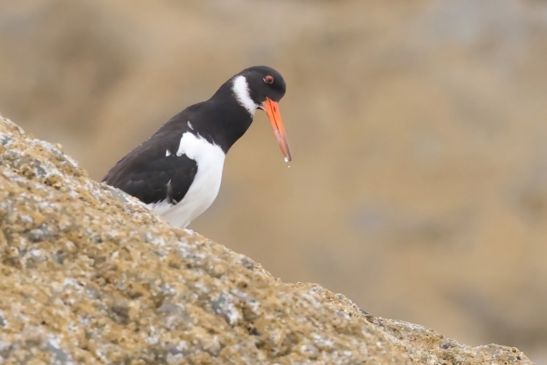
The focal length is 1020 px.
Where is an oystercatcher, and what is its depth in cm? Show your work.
Pixel: (199, 147)
Edge pixels: (137, 197), (280, 76)
Size in the image = sqrt((280 - 137)^2 + (197 - 76)^2) = 187 px
True size: about 22.5 cm
Distance from the camera = focal length * true size / size in the image = 1020 * 22.5 / 187 = 122.7 cm
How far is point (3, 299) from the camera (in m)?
0.700
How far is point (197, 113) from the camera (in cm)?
126.5
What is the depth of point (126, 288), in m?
0.729
